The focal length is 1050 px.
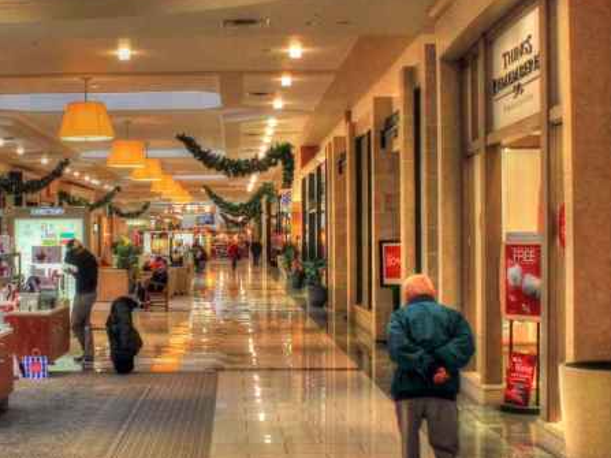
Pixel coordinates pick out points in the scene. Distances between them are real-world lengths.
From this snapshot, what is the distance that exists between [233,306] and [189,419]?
14.5m

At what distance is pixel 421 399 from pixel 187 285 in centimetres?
2472

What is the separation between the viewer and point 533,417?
31.1 feet

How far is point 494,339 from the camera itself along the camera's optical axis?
10223mm

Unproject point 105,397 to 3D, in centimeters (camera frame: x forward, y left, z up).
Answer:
(1061, 204, -173)

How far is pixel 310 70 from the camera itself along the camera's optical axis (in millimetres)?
15117

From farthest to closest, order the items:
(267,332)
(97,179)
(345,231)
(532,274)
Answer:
(97,179)
(345,231)
(267,332)
(532,274)

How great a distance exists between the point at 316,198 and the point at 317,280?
4.38 meters

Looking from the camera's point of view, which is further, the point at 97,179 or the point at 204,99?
the point at 97,179

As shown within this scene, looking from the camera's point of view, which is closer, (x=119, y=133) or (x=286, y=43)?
(x=286, y=43)

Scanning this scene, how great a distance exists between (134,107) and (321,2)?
9.66 meters

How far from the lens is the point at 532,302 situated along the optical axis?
9297mm

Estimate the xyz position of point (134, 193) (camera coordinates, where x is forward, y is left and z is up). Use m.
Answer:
(50.42, 8.27, 1.73)

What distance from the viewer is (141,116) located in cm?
2021

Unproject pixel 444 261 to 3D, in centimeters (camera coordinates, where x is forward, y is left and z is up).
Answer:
(1075, -136, -33)

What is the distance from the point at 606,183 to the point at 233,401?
4.84 m

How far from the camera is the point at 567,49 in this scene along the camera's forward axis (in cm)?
675

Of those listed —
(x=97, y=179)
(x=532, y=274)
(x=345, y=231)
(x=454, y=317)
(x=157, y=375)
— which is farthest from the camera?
(x=97, y=179)

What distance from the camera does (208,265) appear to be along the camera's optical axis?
180ft

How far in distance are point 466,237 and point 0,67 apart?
6682 mm

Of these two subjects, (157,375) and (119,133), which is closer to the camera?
(157,375)

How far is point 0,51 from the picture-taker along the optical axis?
40.0ft

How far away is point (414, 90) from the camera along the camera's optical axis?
46.5 ft
